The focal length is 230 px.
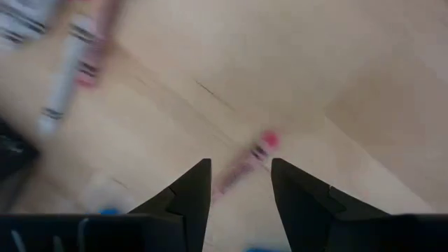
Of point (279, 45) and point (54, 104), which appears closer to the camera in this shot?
point (279, 45)

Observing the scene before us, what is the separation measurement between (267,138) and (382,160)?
0.207 ft

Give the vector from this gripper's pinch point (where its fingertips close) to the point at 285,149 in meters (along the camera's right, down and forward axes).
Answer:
(0.025, -0.006, 0.022)

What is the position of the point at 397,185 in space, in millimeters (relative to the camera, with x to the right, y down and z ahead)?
(97, 32, 125)

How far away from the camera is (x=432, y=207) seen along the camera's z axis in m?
0.13

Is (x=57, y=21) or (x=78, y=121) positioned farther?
(x=78, y=121)

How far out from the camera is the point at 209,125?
13.6 cm

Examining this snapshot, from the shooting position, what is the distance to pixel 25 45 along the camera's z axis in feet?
0.47

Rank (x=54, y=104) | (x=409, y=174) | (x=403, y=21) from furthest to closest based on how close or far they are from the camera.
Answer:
1. (x=54, y=104)
2. (x=409, y=174)
3. (x=403, y=21)

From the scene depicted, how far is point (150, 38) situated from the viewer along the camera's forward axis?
12.5cm

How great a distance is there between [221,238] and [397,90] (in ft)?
0.47

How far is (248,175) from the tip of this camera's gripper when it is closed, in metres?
0.04

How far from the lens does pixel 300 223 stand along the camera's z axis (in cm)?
7.7

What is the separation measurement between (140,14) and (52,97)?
0.09m

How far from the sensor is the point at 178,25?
11.9cm

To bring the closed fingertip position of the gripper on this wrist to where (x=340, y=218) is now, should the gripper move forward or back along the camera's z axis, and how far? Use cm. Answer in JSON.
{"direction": "back", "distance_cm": 5.2}

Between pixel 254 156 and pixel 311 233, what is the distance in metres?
0.07

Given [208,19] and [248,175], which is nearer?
[208,19]

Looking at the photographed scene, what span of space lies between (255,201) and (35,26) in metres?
0.17

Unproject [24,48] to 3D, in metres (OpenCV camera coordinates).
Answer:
(-0.127, -0.050, 0.144)

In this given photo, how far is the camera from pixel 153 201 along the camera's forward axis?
64 millimetres

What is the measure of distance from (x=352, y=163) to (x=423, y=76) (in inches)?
2.09

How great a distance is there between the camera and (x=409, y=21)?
0.10 metres

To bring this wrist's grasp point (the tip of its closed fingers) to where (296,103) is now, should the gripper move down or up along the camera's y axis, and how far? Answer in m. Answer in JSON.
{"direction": "up", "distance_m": 0.031}

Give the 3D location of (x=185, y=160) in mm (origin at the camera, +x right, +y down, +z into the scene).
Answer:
(-25, 22, 148)

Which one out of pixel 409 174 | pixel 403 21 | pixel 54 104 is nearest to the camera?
pixel 403 21

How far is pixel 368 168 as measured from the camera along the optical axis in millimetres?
125
